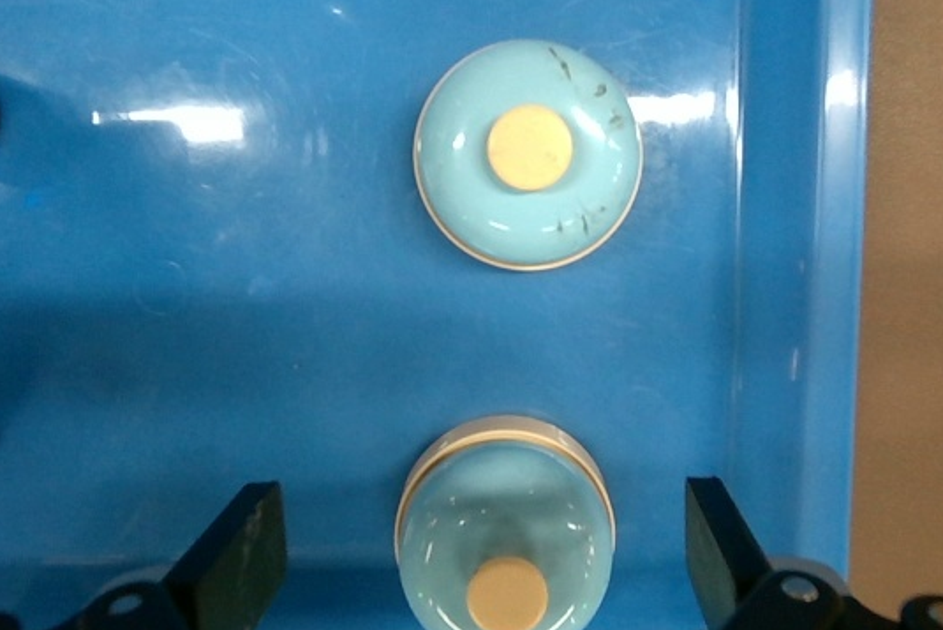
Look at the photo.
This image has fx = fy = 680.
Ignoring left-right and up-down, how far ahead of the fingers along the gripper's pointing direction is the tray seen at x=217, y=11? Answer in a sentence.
The remaining forward travel before the fingers are even with the tray seen at x=217, y=11 is 1.9 inches.
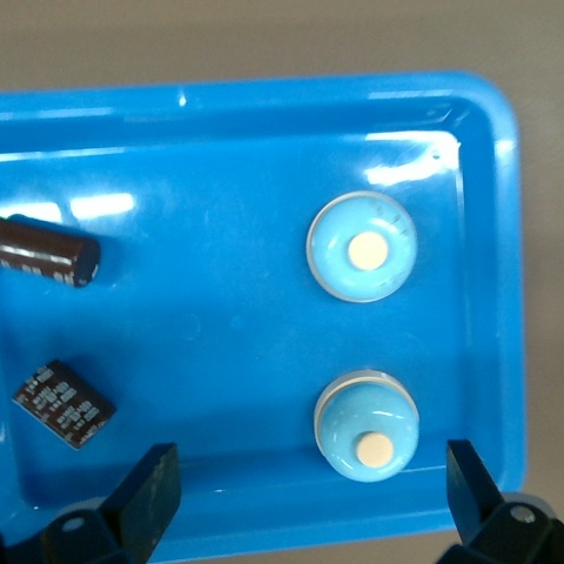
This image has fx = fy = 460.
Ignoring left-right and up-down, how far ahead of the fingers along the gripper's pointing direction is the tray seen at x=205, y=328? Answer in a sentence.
The remaining forward travel before the fingers are even with the tray seen at x=205, y=328 is 4.6 inches.
